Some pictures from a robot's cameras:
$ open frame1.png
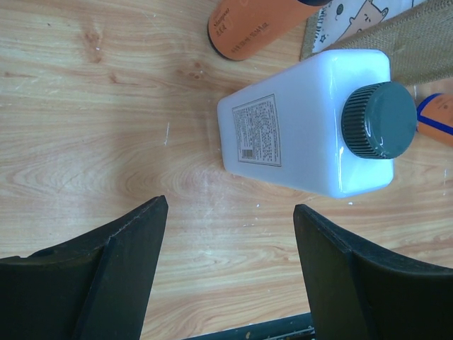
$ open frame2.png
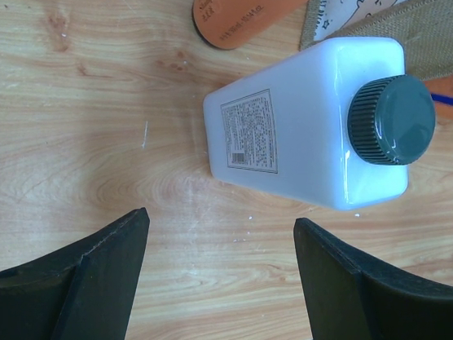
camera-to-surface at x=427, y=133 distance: 12.9 centimetres.
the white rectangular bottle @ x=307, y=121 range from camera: 14.7 centimetres.
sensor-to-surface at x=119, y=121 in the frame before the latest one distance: 24.6 centimetres.
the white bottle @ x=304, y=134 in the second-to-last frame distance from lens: 15.0 centimetres.
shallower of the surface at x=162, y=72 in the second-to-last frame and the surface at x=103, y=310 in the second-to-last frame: The surface at x=103, y=310 in the second-to-last frame.
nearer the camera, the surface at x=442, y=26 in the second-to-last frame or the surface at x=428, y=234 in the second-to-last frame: The surface at x=442, y=26 in the second-to-last frame.
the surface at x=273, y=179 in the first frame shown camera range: 19.3 centimetres.
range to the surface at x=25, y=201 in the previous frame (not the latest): 22.5 centimetres.
